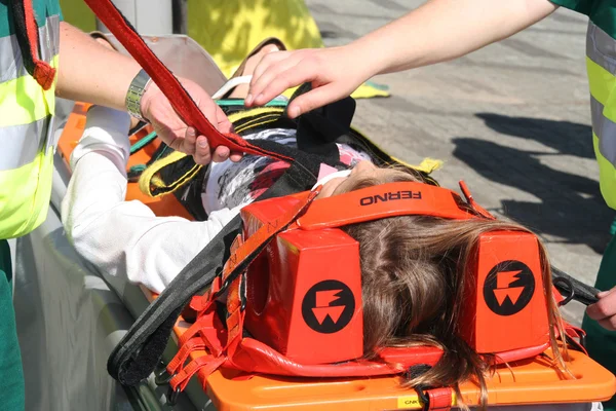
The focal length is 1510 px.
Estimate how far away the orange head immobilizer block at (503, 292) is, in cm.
146.5
